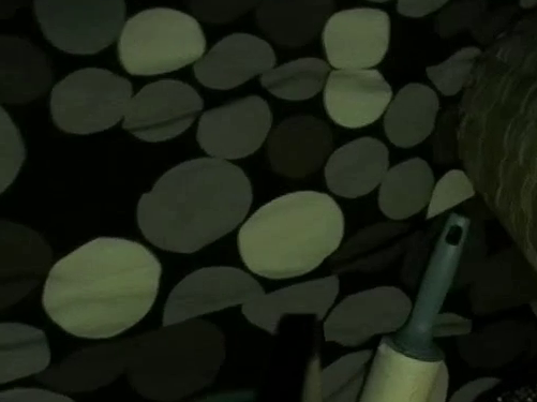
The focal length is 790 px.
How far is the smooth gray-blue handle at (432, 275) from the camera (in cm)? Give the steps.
Physical size ≈ 13.5 cm
Edge pixels: (412, 356), (448, 217)
Size in pixels = √((448 - 412)² + (356 - 217)²) = 144 px
Depth = focal length · physical size / size in pixels = 790 · 13.5 / 144 = 74.1 cm
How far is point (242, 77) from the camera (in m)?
0.57
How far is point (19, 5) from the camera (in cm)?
49.8
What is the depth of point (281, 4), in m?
0.55
